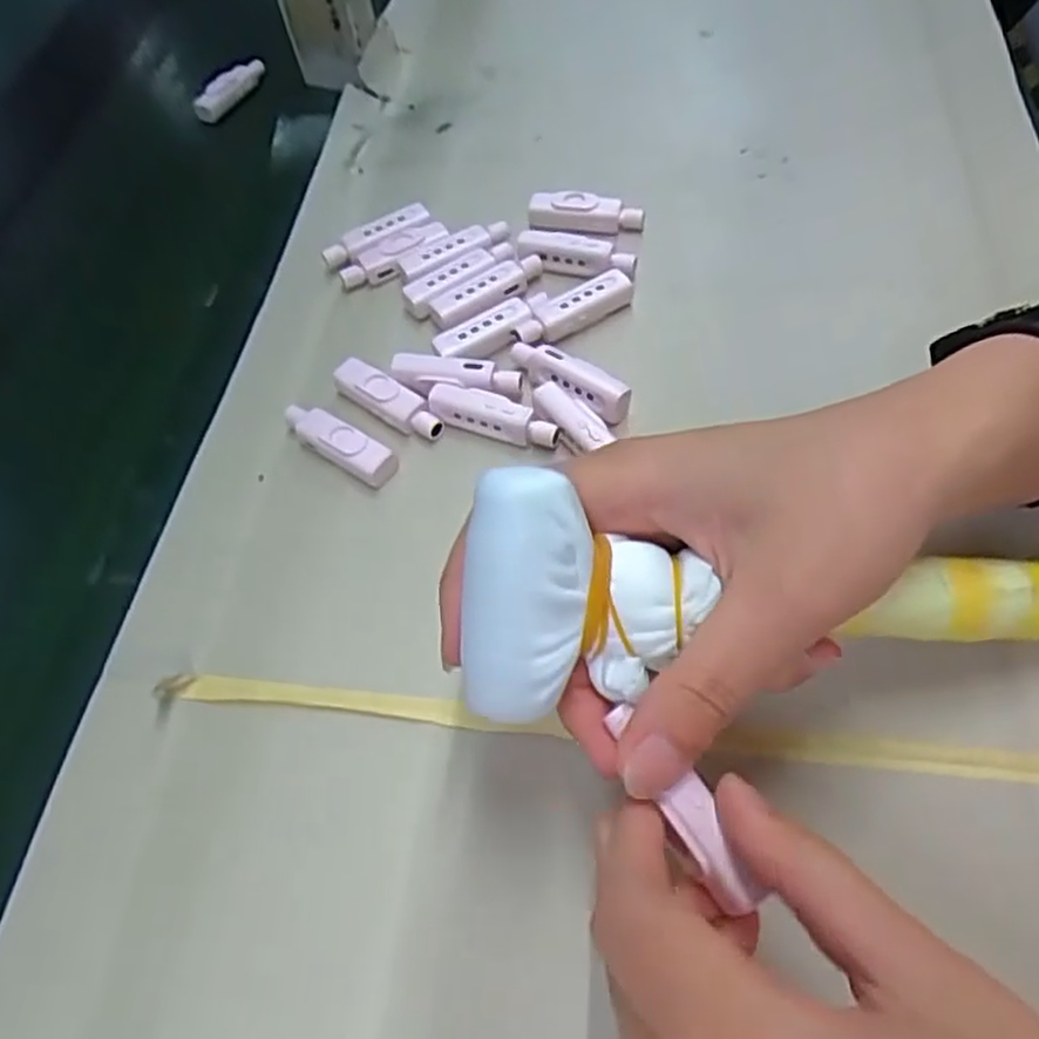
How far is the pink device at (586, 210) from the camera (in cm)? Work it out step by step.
Endpoints: (528, 207), (644, 218)
Real size ≈ 5.7 cm
Apparent size = √((644 − 528)² + (218 − 207)²) = 117 px
Focal length ≈ 840 px
Depth = focal length × real size / apparent size = 840 × 5.7 / 117 = 40.9 cm
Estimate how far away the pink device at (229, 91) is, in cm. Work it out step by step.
Endpoints: (197, 118), (261, 60)
Real size ≈ 5.5 cm
Apparent size = √((261 − 197)² + (118 − 60)²) = 86 px
Depth = focal length × real size / apparent size = 840 × 5.5 / 86 = 53.7 cm
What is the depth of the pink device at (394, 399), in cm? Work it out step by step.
Endpoints: (338, 366), (441, 433)
Real size ≈ 5.3 cm
Apparent size = √((441 − 338)² + (433 − 366)²) = 123 px
Depth = focal length × real size / apparent size = 840 × 5.3 / 123 = 36.2 cm
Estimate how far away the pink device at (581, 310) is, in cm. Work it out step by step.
Endpoints: (514, 331), (633, 286)
Real size ≈ 5.6 cm
Apparent size = √((633 − 514)² + (331 − 286)²) = 127 px
Depth = focal length × real size / apparent size = 840 × 5.6 / 127 = 37.0 cm
